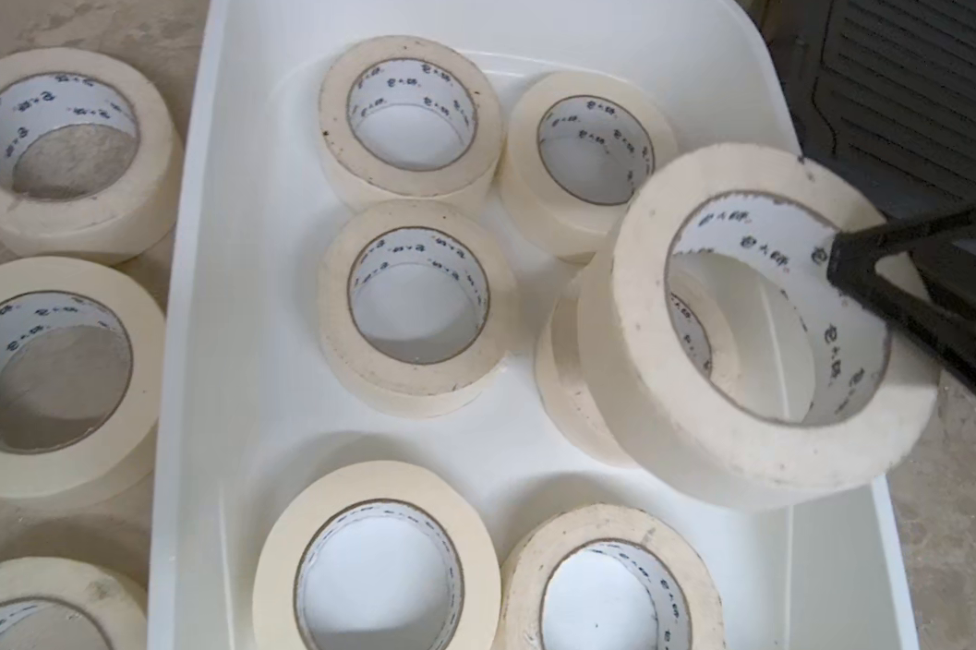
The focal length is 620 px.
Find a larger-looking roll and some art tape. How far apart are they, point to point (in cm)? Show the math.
Larger-looking roll: pixel (749, 203), depth ≈ 21.7 cm
Art tape: pixel (42, 91), depth ≈ 35.4 cm
Offset in the image plane ≈ 36.0 cm
Depth offset = 35.4 − 21.7 = 13.7 cm
Straight-line distance = √(offset in the image plane² + depth offset²) = √(36.0² + 13.7²) = 38.5 cm
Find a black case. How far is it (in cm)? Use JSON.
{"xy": [897, 53], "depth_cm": 42.7}
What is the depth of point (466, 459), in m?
0.358
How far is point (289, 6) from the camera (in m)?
0.363
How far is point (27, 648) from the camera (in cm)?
29.4
